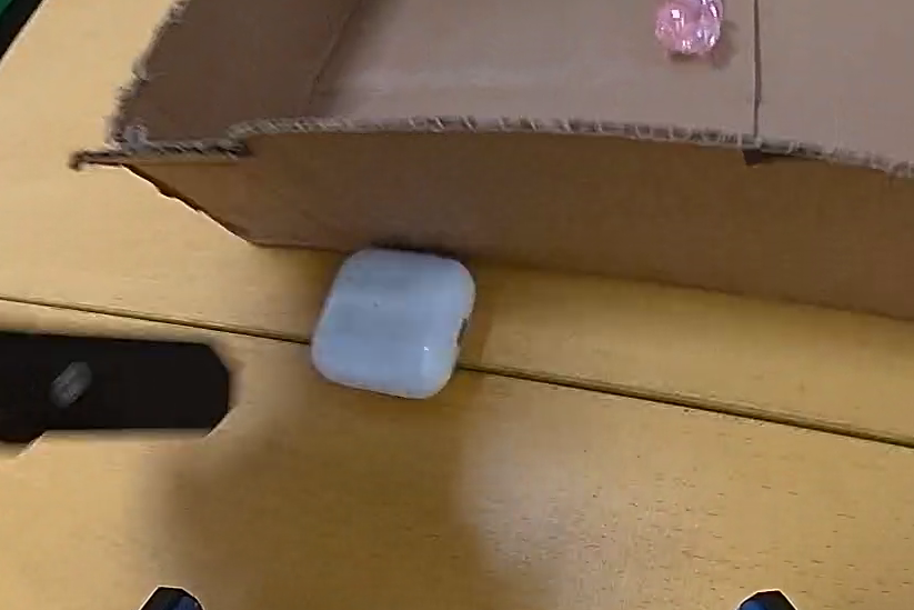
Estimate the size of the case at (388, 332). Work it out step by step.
True size ≈ 4.3 cm
Edge pixels: (372, 391), (412, 250)
Apparent size = √((412 − 372)² + (391 − 250)²) = 147 px
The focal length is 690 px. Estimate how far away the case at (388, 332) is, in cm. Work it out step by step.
Depth = focal length × true size ÷ apparent size = 690 × 4.3 ÷ 147 = 20.2 cm
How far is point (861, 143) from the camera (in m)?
0.177
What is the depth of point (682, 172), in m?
0.123
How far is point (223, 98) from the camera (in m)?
0.207
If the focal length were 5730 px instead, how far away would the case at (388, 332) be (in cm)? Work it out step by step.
Depth = focal length × true size ÷ apparent size = 5730 × 4.3 ÷ 147 = 167.6 cm
